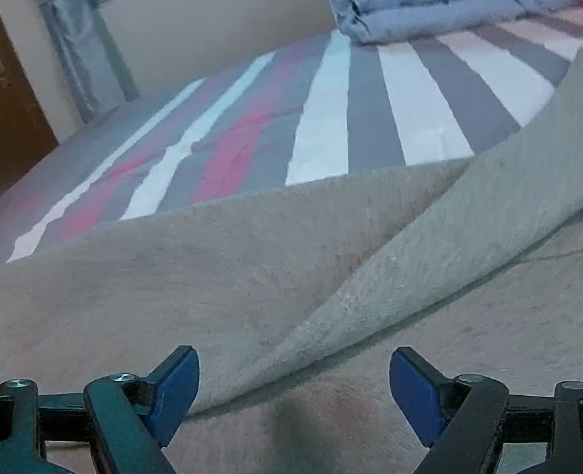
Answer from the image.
A string stretched from the spot at x=391, y=95 to the spot at x=510, y=410 would measure 46 centimeters.
Between the spot at x=515, y=389 and the spot at x=510, y=410, the one that comes first in depth is the spot at x=510, y=410.
The straight-line distance between the spot at x=233, y=177 and the spot at x=176, y=60 is 133 centimeters.
Judging by eye, the spot at x=176, y=60 is 159 centimeters from the camera.
Judging by eye, the spot at x=513, y=365 is 17 centimeters from the camera.
